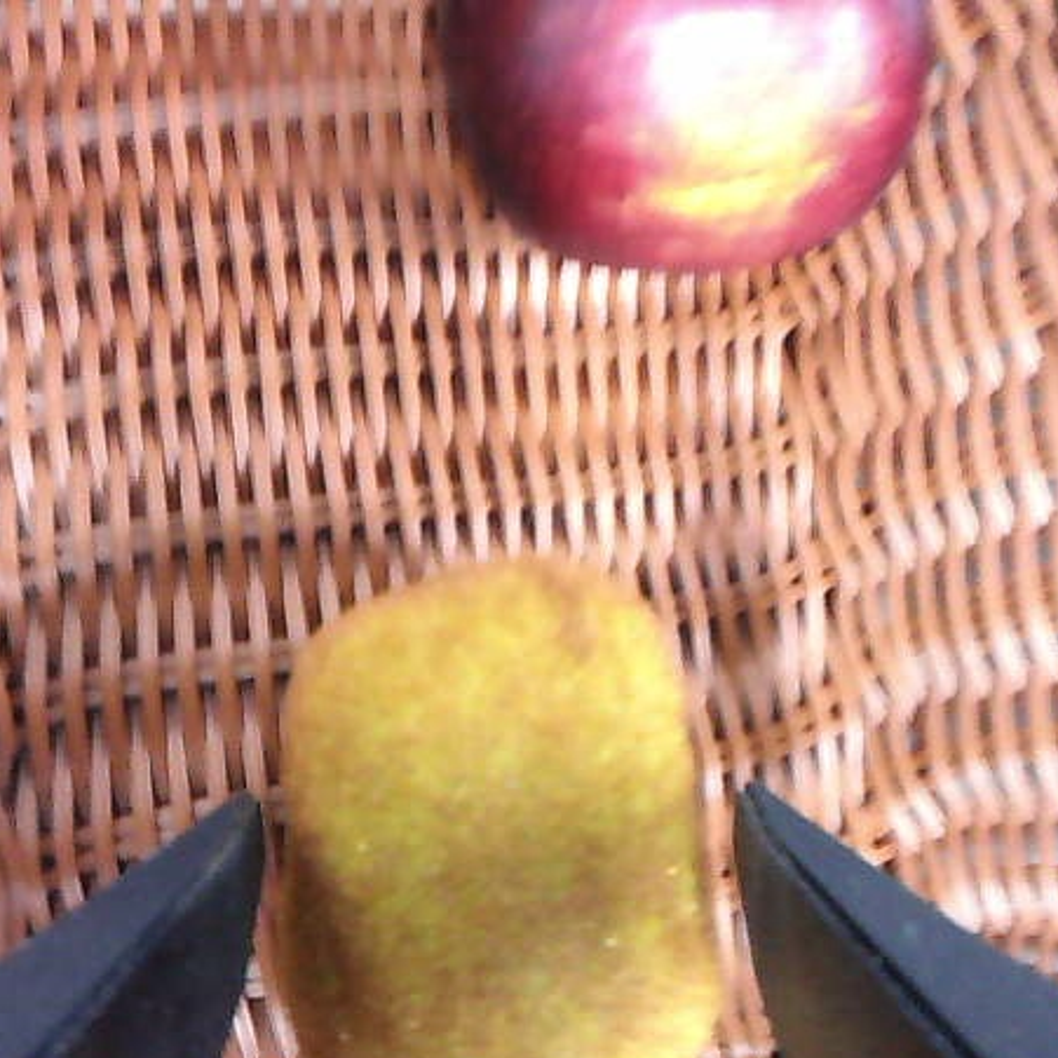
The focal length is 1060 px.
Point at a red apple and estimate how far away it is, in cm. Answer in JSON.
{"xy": [688, 116], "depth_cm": 13.2}
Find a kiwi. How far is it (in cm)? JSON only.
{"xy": [498, 843], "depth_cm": 11.4}
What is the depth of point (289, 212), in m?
0.170
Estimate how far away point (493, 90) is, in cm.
14.2
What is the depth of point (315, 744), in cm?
11.8
